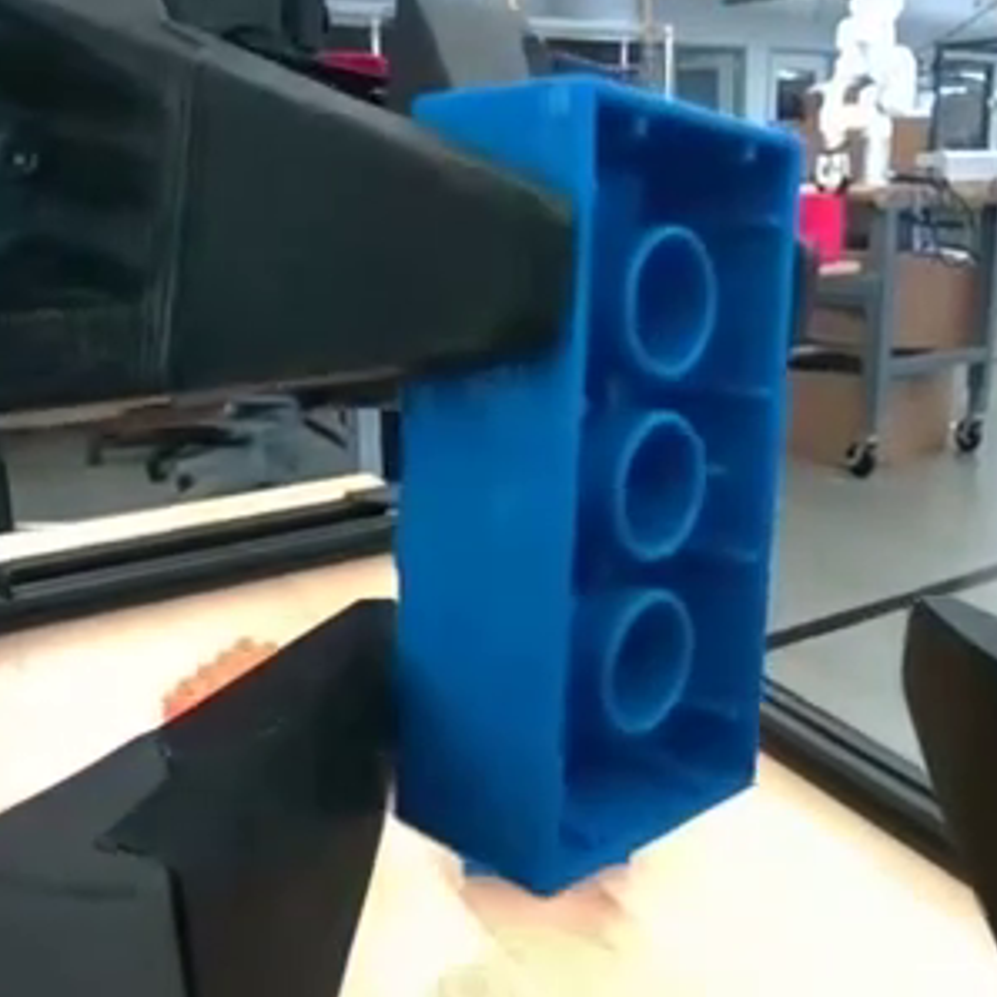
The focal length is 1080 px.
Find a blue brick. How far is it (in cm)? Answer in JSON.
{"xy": [597, 466], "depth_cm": 8.6}
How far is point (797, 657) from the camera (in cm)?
240.4
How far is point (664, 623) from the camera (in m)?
0.09
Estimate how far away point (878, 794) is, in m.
0.43
